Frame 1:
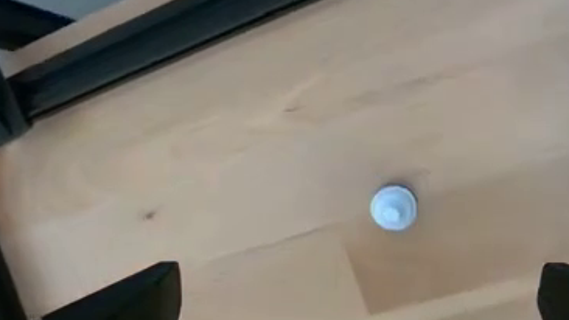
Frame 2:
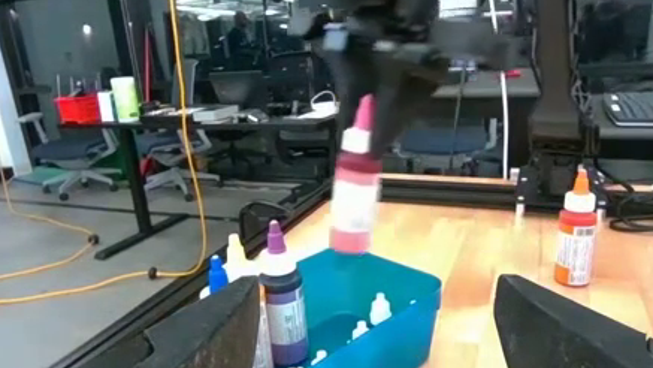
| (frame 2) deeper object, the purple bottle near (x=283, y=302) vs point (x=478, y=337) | point (x=478, y=337) |
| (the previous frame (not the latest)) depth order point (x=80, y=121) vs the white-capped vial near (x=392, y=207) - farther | point (x=80, y=121) |
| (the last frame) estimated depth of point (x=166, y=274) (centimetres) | 259.9 |
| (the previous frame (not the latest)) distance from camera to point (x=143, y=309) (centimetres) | 8.7 |
